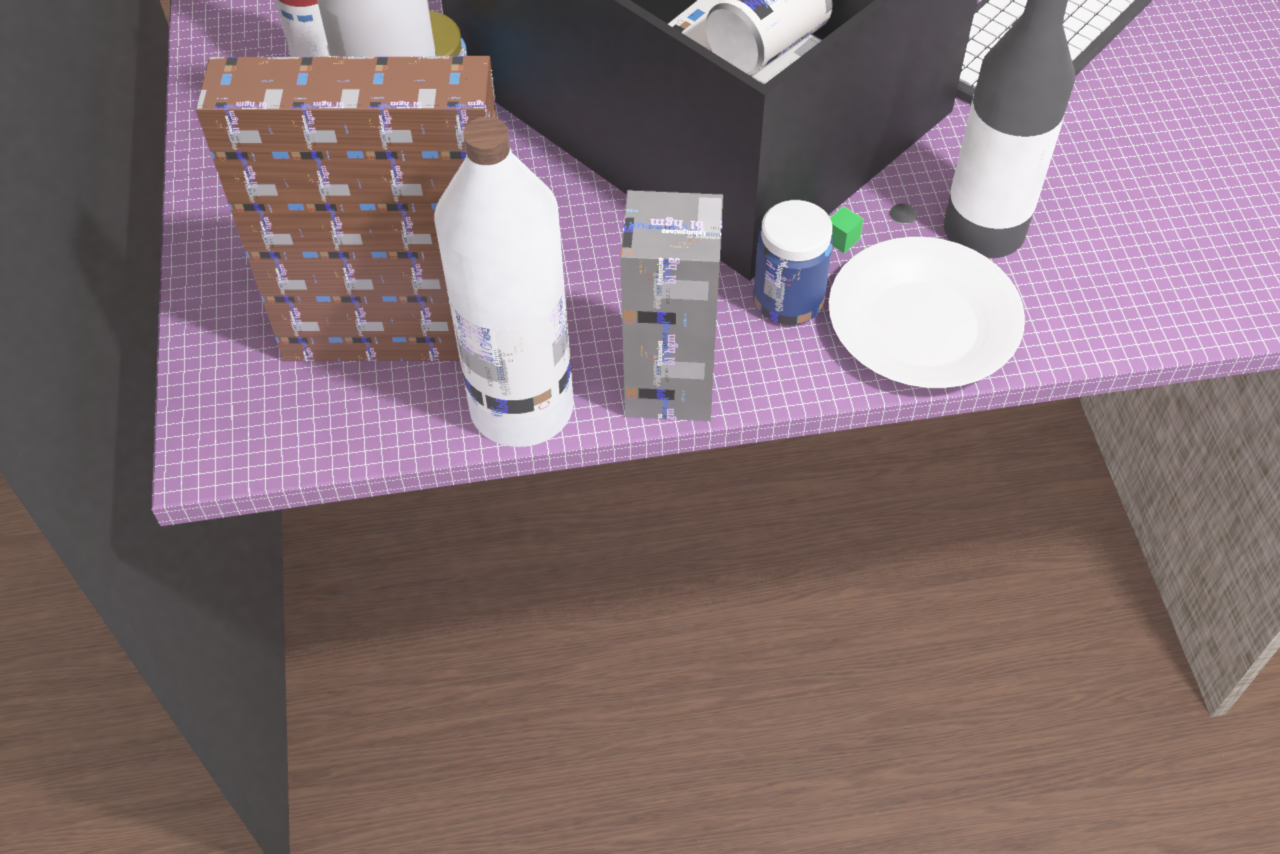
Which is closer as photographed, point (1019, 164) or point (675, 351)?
point (675, 351)

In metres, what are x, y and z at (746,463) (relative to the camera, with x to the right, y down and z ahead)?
(0.162, 0.056, 2.186)

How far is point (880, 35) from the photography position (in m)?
1.195

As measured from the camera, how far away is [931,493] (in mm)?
2153

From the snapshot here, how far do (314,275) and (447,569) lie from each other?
99.5 cm

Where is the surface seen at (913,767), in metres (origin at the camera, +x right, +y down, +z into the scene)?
(0.364, 0.453, 1.910)

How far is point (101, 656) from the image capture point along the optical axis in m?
2.013

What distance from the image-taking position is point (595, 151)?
1342 mm

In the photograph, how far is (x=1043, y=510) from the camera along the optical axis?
213.4 cm

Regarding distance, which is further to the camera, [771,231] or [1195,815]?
[1195,815]

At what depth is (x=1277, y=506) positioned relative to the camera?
1.698 m

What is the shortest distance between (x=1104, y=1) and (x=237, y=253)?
2.966ft

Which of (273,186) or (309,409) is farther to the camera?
(309,409)

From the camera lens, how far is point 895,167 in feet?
4.484

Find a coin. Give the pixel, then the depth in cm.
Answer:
(903,214), 133.0 cm

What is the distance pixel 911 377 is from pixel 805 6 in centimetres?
40.3

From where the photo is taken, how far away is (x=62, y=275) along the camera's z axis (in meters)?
1.224

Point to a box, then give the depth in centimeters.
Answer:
(345, 193), 107.0 centimeters

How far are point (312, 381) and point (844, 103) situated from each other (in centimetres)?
51.2
